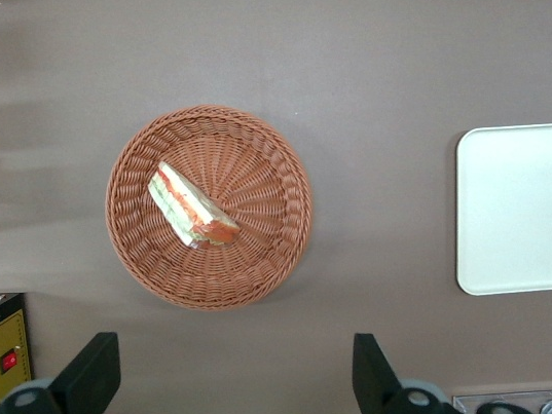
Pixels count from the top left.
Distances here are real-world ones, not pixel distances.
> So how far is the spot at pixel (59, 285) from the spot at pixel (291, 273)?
0.370m
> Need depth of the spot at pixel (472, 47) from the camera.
0.602m
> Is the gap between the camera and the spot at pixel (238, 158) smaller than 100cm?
Yes
